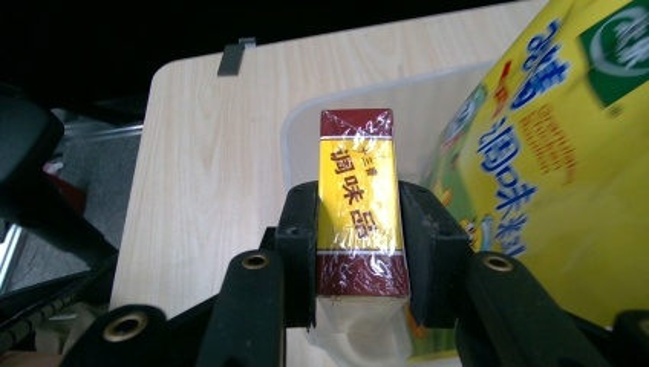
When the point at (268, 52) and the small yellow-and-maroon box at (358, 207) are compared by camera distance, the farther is the point at (268, 52).
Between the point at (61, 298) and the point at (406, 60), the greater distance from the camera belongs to the point at (406, 60).
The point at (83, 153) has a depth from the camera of 45.1 inches.
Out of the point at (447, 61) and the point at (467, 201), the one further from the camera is the point at (447, 61).
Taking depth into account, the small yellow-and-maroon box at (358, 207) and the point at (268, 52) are 12.2 inches apart.
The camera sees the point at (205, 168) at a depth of 11.3 inches.
